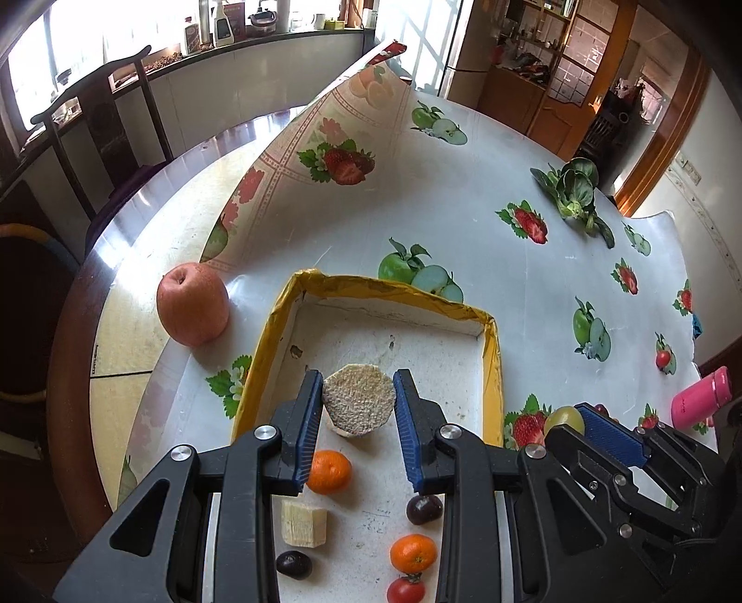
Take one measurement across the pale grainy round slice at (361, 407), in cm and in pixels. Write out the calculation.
Actual size ≈ 3.0 cm
Endpoints: (351, 363), (367, 434)
Size in the image = √((367 - 351)² + (434 - 363)²) = 73 px
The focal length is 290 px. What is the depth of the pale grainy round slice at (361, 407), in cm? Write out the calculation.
Depth = focal length × actual size / size in the image = 290 × 3.0 / 73 = 11.9 cm
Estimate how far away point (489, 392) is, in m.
0.217
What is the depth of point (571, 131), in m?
1.433
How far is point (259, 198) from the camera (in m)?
0.281
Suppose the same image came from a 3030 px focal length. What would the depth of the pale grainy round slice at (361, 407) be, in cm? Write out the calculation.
Depth = focal length × actual size / size in the image = 3030 × 3.0 / 73 = 124.5 cm
